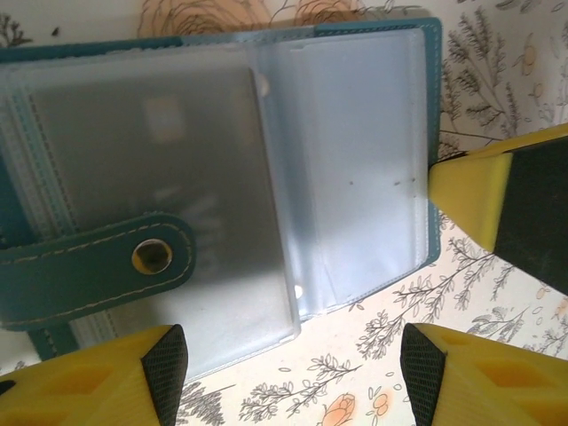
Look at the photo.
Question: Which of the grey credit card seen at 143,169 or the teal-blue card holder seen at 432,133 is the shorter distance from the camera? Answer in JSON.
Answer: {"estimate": "grey credit card"}

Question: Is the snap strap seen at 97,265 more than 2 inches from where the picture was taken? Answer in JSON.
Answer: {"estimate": true}

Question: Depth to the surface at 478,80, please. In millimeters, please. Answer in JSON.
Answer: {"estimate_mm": 157}

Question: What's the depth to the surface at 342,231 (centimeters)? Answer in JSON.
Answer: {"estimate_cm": 12.7}

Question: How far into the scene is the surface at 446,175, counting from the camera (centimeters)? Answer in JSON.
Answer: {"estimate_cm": 13.5}

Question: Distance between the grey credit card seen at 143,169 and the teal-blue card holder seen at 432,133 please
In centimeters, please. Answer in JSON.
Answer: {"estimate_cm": 11.4}

